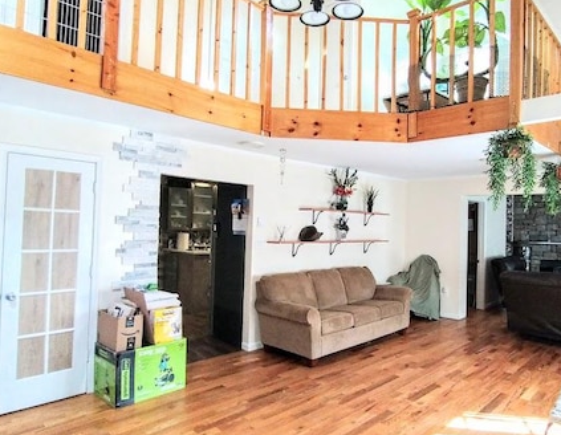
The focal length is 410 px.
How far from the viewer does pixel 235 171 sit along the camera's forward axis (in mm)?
4514

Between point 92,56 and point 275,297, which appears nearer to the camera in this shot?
point 92,56

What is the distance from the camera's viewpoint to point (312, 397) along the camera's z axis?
343 centimetres

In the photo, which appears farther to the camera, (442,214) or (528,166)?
(442,214)

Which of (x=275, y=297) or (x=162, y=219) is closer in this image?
(x=275, y=297)

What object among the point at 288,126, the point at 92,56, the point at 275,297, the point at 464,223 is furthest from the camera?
the point at 464,223

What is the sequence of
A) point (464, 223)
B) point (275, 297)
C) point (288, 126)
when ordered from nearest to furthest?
point (288, 126) < point (275, 297) < point (464, 223)

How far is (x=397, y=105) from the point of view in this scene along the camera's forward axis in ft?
15.6

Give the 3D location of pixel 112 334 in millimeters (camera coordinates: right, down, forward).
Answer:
(-1300, 923, 3449)

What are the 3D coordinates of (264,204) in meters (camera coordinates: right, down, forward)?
(-0.16, -0.14, 4.78)

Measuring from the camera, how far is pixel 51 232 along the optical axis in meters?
3.45

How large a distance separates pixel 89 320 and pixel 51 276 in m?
0.47

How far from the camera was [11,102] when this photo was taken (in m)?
3.16

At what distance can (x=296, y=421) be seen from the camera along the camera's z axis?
3.02 m

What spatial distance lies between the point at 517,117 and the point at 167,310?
321 cm

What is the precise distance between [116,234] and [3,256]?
0.78 meters

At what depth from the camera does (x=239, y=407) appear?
3.26 m

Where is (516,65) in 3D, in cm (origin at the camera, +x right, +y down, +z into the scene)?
(178, -114, 291)

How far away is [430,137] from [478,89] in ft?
2.46

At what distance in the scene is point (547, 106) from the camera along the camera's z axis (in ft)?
9.53

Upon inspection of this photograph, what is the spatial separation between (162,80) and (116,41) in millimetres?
362

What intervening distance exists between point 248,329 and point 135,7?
3.23 metres

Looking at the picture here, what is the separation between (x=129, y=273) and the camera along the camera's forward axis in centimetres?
384
